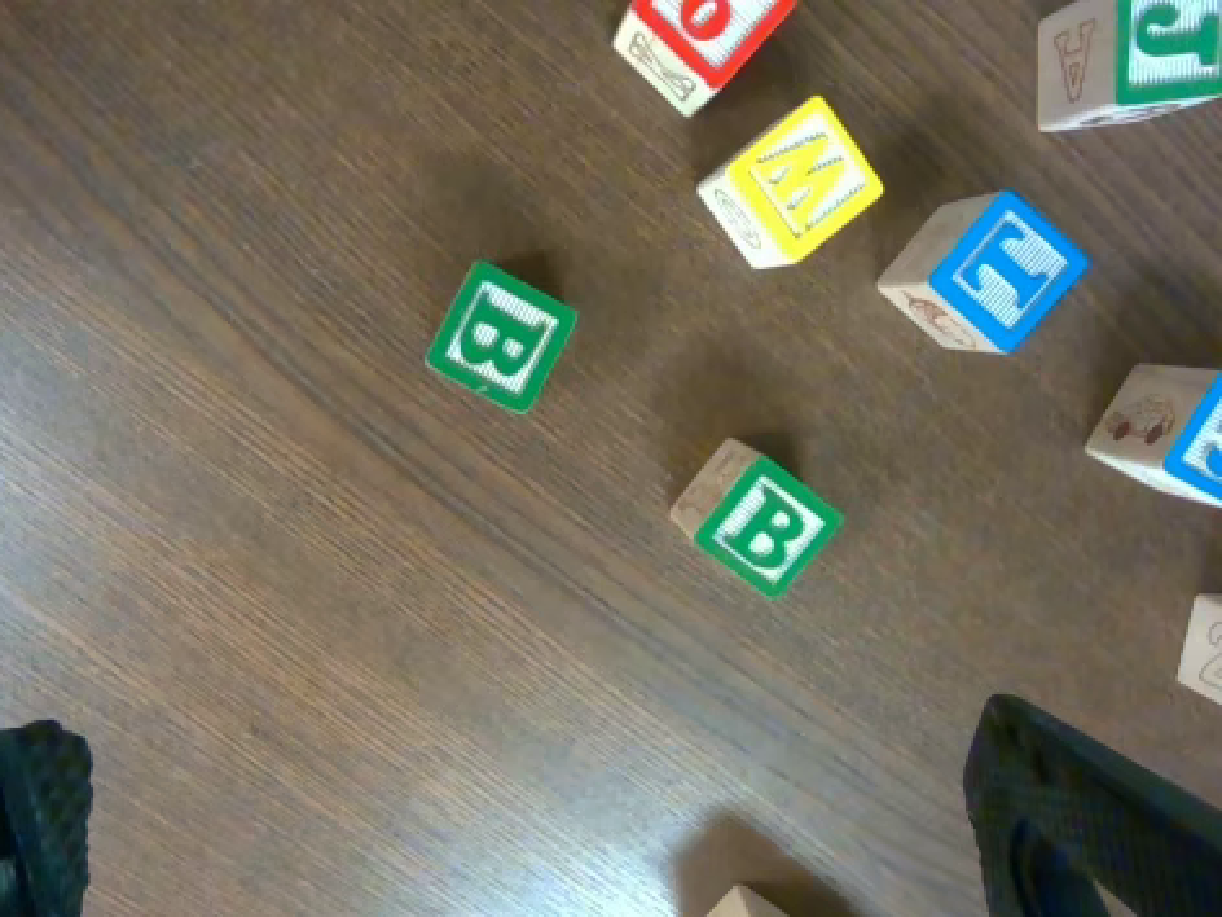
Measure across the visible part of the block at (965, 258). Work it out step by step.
Physical span ~ 4.0 cm
Edge pixels: (925, 223), (1038, 322)
Span in pixels = sqrt((1038 - 925)**2 + (322 - 223)**2) = 150 px
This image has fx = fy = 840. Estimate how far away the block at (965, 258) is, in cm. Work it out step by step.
Depth = focal length * physical span / span in pixels = 840 * 4.0 / 150 = 22.4 cm
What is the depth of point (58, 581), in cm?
25.9
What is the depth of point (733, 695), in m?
0.267
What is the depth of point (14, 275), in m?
0.243
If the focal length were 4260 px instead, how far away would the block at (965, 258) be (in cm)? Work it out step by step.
Depth = focal length * physical span / span in pixels = 4260 * 4.0 / 150 = 113.6 cm
